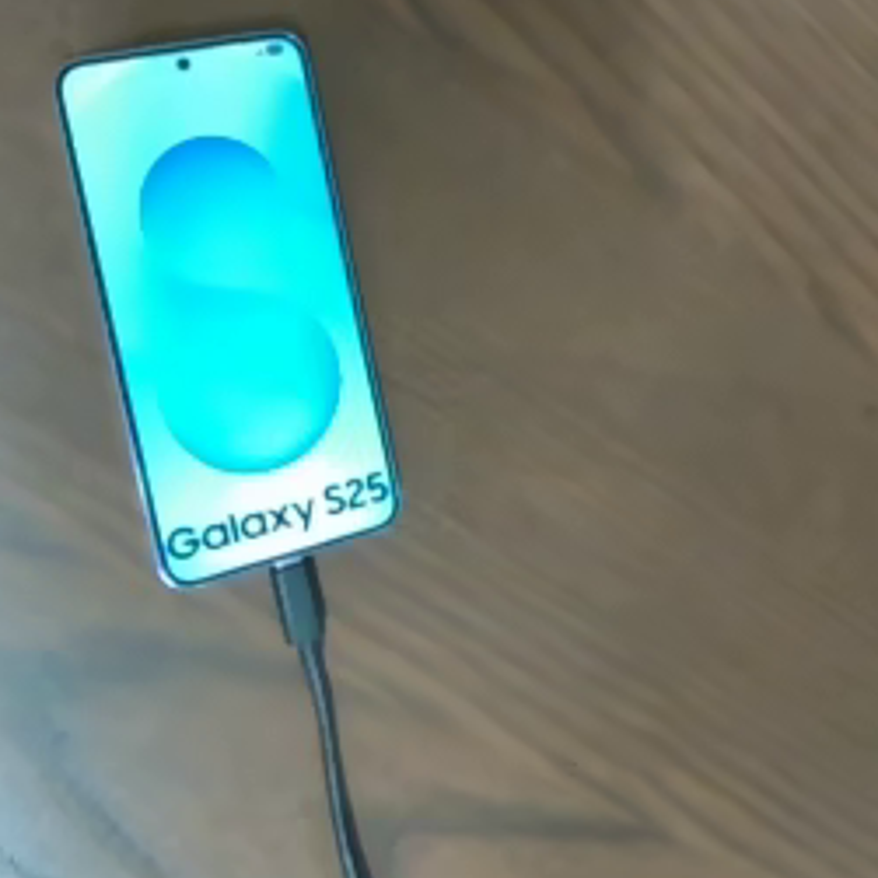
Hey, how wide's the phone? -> 6.7 cm
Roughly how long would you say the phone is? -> 14.4 cm
